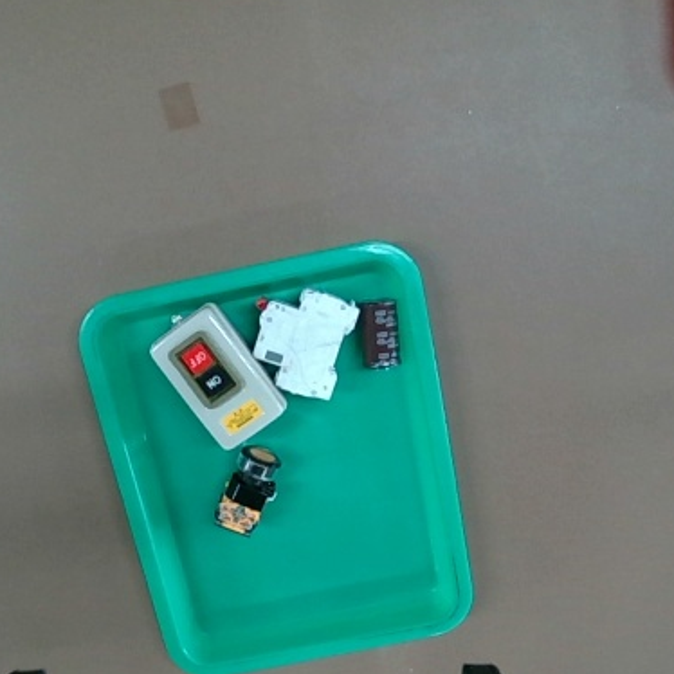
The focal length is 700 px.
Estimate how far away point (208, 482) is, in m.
0.587
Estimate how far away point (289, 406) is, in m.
0.571
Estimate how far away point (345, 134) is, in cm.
52.3
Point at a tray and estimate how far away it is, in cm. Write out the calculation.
Pixel: (355, 563)
Edge pixels: (241, 268), (322, 654)
Size in pixels = √((322 - 241)² + (654 - 268)²) = 394 px
Actual size ≈ 33.2 cm
Distance = focal length × actual size / size in pixels = 700 × 33.2 / 394 = 59.0 cm
